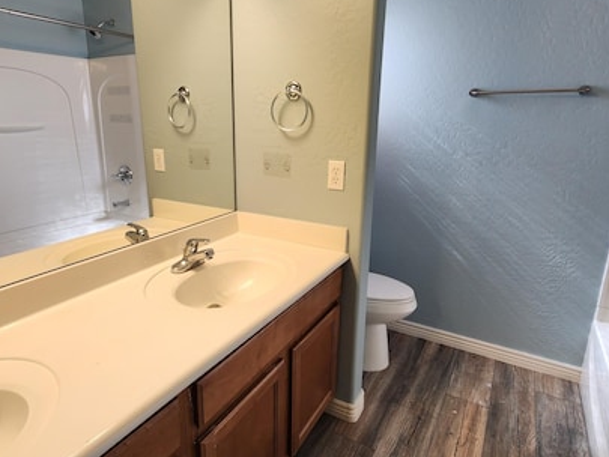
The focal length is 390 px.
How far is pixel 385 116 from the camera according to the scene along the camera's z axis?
2.36 metres

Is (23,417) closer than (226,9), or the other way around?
(23,417)

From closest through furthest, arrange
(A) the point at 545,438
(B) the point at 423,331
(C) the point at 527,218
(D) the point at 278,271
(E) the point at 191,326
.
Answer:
(E) the point at 191,326 → (D) the point at 278,271 → (A) the point at 545,438 → (C) the point at 527,218 → (B) the point at 423,331

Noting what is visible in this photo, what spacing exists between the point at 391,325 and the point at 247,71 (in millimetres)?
1857

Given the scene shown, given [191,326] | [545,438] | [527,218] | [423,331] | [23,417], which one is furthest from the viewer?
[423,331]

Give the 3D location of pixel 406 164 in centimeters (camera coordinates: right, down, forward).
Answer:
(59, -38, 236)

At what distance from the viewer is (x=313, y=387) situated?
1554 millimetres

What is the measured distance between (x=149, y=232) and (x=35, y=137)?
20.3 inches

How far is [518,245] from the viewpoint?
2.19 m

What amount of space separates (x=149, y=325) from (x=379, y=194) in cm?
178

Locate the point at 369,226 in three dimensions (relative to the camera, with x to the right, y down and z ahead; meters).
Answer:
(0.27, -0.01, 1.70)

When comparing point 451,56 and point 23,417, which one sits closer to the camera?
point 23,417

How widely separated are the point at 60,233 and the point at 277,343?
29.2 inches

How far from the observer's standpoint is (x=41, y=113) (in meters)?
1.03

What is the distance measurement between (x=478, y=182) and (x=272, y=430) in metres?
1.66

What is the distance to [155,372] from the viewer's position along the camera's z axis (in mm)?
800

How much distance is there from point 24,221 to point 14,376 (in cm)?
47

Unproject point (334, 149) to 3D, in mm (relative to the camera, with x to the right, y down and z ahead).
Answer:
(114, -316, 1578)

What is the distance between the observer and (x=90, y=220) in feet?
4.04

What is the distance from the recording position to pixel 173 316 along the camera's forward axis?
104cm

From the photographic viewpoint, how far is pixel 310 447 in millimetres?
1687

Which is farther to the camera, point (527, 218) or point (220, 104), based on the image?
point (527, 218)

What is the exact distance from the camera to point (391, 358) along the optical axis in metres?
2.36
